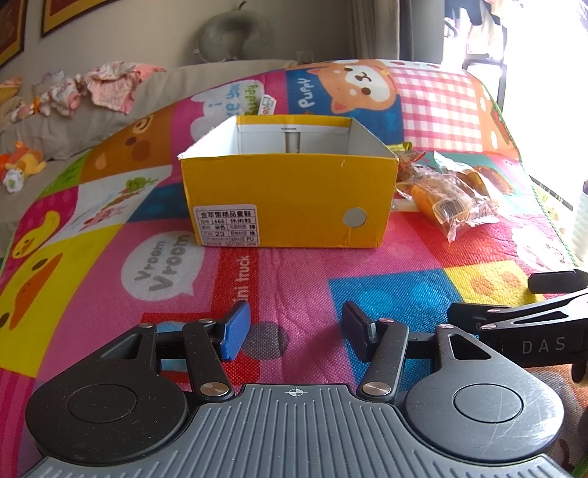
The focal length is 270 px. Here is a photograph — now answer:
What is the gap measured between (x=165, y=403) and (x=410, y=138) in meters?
0.498

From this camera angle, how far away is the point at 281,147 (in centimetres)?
35.3

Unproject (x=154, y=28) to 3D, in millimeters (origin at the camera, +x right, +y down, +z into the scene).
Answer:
(-650, -1004, 865)

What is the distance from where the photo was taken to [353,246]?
222 mm

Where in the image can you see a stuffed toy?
[22,161]

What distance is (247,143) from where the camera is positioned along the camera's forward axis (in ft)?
1.141

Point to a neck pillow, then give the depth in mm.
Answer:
(235, 33), 907 mm

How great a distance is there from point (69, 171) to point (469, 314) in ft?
2.071

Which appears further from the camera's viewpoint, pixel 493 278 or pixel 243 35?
pixel 243 35

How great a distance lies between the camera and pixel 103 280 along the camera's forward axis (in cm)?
18.0

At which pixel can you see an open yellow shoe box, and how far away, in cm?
[290,198], 19.7 cm

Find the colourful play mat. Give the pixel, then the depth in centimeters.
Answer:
[330,265], 20.9 centimeters

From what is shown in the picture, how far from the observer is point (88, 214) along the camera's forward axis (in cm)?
32.7

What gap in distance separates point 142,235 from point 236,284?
0.394 feet

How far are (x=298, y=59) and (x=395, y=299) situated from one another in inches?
48.62

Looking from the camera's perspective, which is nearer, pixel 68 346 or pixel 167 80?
pixel 68 346

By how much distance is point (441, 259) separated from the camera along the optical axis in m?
0.215

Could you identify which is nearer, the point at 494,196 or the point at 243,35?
the point at 494,196

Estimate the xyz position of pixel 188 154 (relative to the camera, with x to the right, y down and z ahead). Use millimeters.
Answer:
(-79, -66, 188)

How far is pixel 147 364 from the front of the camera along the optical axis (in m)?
0.065

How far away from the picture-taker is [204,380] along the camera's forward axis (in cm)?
6.3

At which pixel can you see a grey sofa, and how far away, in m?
(88, 121), 0.873 m
